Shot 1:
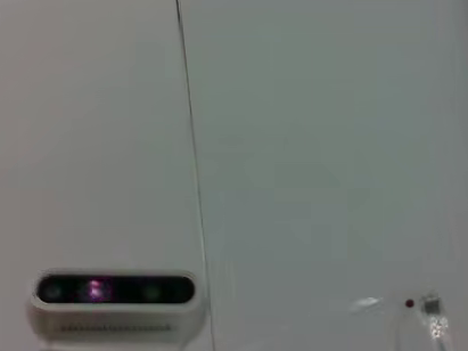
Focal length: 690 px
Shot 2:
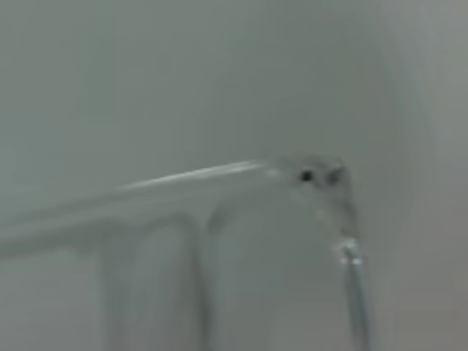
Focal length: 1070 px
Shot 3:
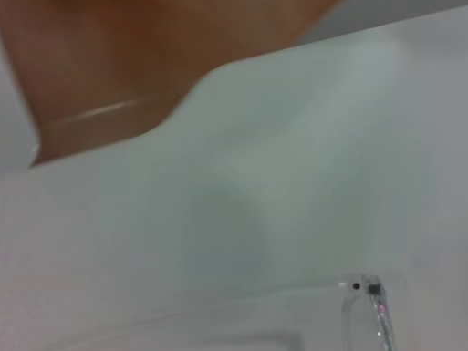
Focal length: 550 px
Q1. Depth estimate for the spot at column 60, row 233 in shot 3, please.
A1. 225 mm

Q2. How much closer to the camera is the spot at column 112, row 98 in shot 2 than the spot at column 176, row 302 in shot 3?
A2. 44 mm

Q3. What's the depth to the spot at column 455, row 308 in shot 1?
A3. 730 mm

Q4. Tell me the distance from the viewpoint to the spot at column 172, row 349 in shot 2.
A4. 211 mm

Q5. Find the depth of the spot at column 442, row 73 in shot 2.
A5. 237 mm

